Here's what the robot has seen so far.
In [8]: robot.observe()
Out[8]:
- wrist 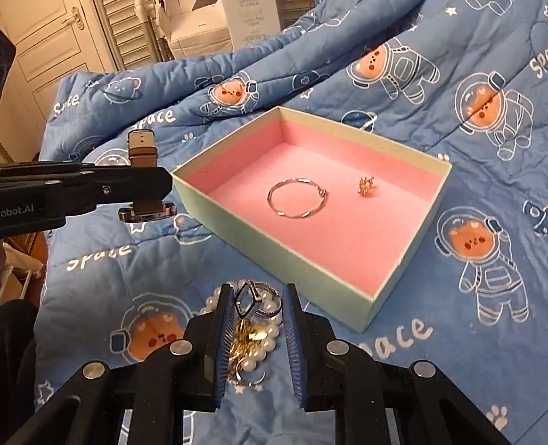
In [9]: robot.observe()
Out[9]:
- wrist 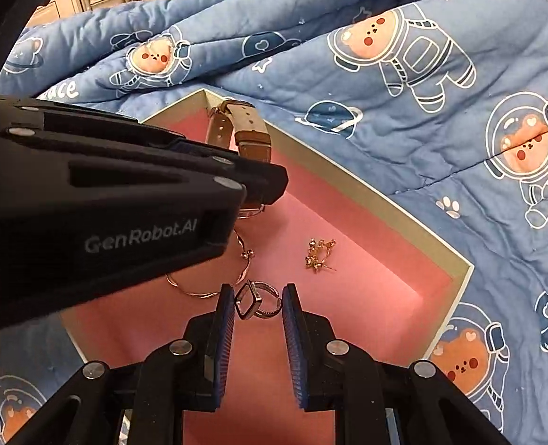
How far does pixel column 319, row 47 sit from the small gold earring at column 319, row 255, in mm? Just about 162 millimetres.
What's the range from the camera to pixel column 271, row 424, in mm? Maybe 119 millimetres.
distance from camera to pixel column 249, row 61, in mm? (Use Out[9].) 240 millimetres, roughly.
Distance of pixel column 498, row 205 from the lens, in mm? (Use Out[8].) Close to 227 millimetres.
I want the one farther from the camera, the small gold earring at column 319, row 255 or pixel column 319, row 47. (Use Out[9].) Pixel column 319, row 47, by depth.
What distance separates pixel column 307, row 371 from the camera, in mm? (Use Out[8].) Looks like 73 millimetres.
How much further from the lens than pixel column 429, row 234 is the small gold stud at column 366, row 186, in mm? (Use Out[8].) It's 40 millimetres farther away.
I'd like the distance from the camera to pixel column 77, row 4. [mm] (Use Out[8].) Roughly 1190 millimetres.
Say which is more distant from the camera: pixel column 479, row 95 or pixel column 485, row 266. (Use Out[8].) Pixel column 479, row 95 is further away.
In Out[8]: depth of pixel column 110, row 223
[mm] Somewhere near 270 millimetres.
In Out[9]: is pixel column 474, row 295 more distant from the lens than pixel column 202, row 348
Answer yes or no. Yes.
